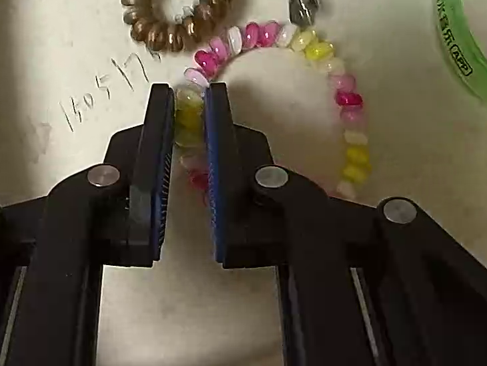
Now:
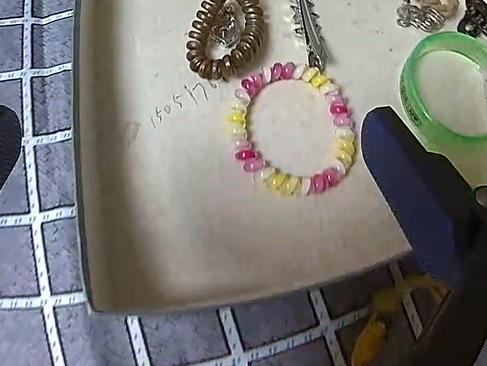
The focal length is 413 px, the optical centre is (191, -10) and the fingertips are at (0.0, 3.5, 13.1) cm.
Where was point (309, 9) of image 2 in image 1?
out of view
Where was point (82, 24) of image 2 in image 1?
out of view
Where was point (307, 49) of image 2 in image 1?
out of view
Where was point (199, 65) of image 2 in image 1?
[145, 32]
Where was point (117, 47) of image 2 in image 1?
[18, 6]
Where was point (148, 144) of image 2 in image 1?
[63, 159]
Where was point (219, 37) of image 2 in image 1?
out of view
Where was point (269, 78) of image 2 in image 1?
[238, 47]
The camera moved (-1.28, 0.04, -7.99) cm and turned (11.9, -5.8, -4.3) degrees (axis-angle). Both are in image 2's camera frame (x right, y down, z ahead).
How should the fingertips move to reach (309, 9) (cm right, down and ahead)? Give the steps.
Same point in image 1: out of view, so can't triangulate
Depth: about 24.0 cm
Right of the camera: about 7.1 cm
Down from the camera: about 1.1 cm
From the fingertips = (right, down, depth) - fingertips = (7.1, 1.1, 24.0) - (0.0, 3.5, 13.1) = (7.1, -2.4, 10.9) cm
Is that point where the fingertips would close? no
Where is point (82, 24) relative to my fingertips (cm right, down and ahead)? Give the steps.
Same point in image 1: out of view, so can't triangulate
Depth: about 21.5 cm
Right of the camera = (x - centre x) * depth / focal length = (82 - 191) * 21.5 / 413 = -5.7 cm
Down from the camera = (y - centre y) * depth / focal length = (24 - (-10)) * 21.5 / 413 = 1.8 cm
From the fingertips = (right, down, depth) - fingertips = (-5.7, 1.8, 21.5) - (0.0, 3.5, 13.1) = (-5.7, -1.7, 8.4) cm
Is that point where the fingertips would close? no
